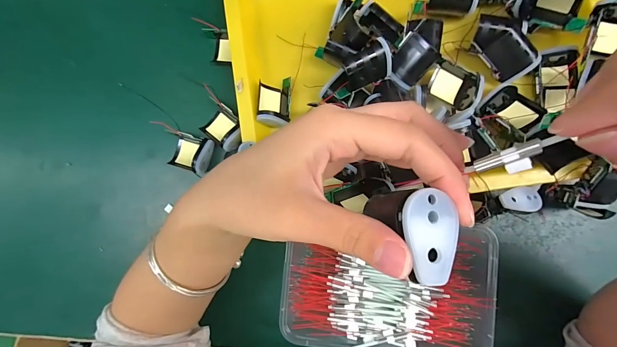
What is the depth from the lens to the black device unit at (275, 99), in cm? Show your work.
Edges: (284, 79), (283, 125)
Physical size across the view: about 4.6 cm
Size in the image = sqrt((284 - 283)^2 + (125 - 79)^2) = 46 px
Focal length: about 310 px
Distance = focal length * physical size / size in the image = 310 * 4.6 / 46 = 31.0 cm
